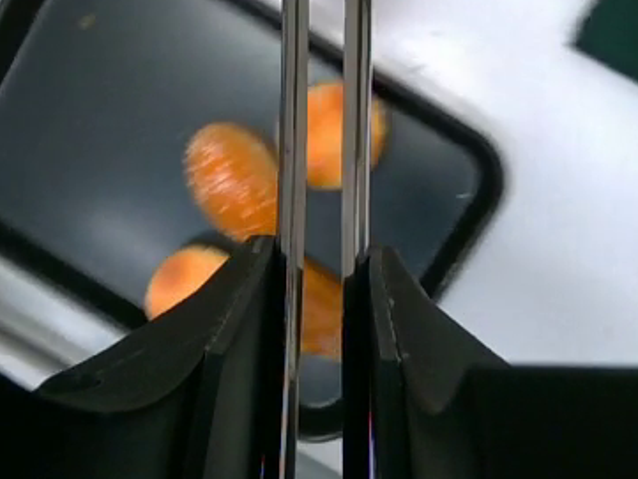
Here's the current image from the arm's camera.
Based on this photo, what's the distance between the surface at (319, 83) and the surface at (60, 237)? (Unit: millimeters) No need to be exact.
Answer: 210 millimetres.
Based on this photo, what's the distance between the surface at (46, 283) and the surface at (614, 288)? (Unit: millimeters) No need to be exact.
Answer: 382 millimetres.
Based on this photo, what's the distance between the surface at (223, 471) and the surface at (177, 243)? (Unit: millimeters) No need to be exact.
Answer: 399 millimetres.
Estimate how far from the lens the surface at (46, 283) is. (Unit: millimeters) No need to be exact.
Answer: 483 millimetres.
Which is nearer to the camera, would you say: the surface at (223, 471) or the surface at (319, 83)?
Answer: The surface at (223, 471).
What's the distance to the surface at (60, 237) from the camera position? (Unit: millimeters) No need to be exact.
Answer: 492 millimetres.
